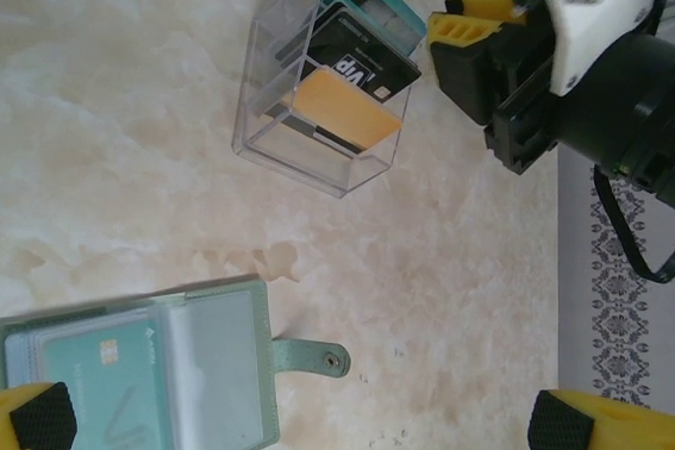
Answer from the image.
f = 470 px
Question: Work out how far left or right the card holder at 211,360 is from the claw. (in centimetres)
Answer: The lateral move that lines the hand up with the card holder at 211,360 is 5.1cm left.

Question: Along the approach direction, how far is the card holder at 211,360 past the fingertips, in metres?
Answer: Looking down the gripper's axis, the fingertips are behind the card holder at 211,360 by 0.138m.

